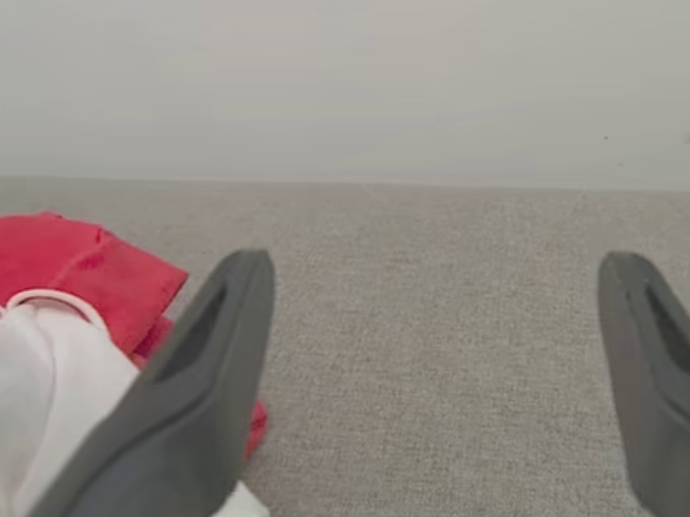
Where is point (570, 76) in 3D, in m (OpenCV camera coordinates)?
(0.172, -0.137, 0.608)

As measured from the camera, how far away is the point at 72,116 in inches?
28.02

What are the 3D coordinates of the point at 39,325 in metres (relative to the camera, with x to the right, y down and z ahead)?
(-0.075, 0.016, 0.218)

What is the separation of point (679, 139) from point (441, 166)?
18.8 centimetres

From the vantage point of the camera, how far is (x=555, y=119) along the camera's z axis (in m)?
0.628

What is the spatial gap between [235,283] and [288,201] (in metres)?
0.370

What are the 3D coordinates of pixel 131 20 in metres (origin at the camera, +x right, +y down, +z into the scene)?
(-0.168, -0.188, 0.656)

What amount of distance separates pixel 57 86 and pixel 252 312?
0.656 meters

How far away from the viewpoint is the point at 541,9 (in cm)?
58.6

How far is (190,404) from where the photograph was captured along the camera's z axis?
88mm

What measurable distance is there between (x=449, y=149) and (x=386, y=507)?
42.2 cm

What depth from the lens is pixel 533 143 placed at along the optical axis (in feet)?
2.107

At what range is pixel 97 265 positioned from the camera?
0.281m

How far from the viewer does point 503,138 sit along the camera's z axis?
645mm

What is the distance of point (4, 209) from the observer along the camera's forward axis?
0.504 meters

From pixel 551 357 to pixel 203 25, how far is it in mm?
432

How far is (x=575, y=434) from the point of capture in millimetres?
292
